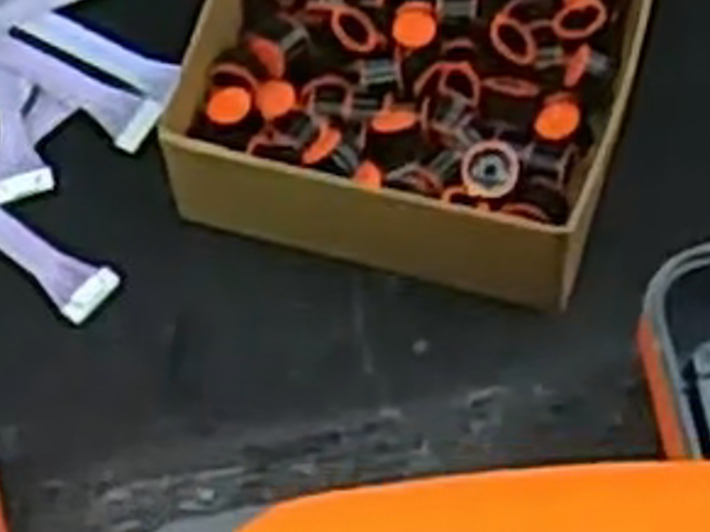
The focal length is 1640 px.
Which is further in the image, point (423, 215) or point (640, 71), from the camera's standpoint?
point (640, 71)

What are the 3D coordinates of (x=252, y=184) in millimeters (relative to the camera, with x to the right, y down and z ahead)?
(-41, -33, 655)

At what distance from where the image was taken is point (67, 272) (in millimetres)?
688

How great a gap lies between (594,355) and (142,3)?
0.270m

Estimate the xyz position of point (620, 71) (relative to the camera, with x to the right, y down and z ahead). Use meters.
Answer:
(0.109, -0.080, 0.670)

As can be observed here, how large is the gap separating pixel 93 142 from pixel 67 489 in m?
0.158

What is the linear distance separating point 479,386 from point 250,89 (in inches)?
6.24

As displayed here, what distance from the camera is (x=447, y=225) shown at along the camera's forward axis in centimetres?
63.6

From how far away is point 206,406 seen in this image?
2.186 feet

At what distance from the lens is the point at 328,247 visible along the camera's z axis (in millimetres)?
656

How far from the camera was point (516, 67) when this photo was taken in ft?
2.227

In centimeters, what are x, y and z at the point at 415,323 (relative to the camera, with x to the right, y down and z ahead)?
(2.5, 2.3, 67.4)

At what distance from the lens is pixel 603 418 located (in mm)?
649

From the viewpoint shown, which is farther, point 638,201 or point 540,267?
point 638,201

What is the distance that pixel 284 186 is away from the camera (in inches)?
25.61

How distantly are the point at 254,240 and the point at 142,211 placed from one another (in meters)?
0.056

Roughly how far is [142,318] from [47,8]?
0.540 feet

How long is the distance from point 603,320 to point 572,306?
0.014 meters

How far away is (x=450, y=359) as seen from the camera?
66.5 centimetres

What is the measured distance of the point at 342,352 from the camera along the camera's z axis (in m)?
0.670
